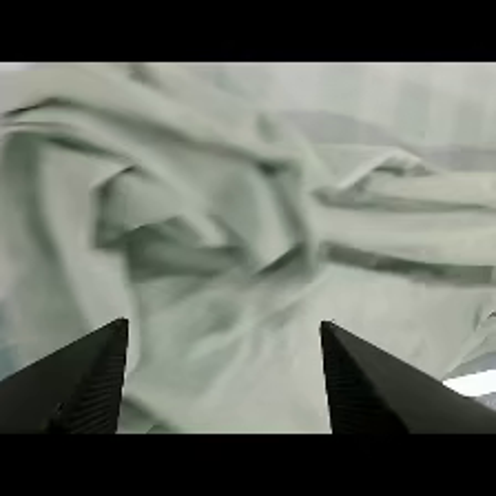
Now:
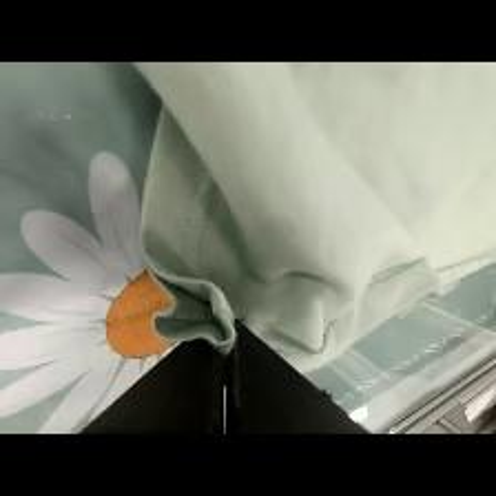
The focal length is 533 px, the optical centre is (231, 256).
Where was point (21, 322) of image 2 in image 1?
out of view
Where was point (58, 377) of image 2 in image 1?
out of view
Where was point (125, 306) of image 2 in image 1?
out of view
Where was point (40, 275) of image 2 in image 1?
out of view
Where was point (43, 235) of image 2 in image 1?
out of view
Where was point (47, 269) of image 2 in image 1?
out of view
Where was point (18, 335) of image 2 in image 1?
out of view
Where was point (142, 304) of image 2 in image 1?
out of view
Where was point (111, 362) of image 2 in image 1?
out of view
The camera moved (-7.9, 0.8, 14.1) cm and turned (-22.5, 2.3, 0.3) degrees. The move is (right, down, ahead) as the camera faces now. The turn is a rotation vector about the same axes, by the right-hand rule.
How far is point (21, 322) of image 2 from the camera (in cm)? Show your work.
In image 1: out of view, so can't triangulate
Depth by eye ≈ 15.0 cm
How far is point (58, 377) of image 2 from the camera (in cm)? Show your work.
In image 1: out of view, so can't triangulate
Depth by eye ≈ 16.9 cm
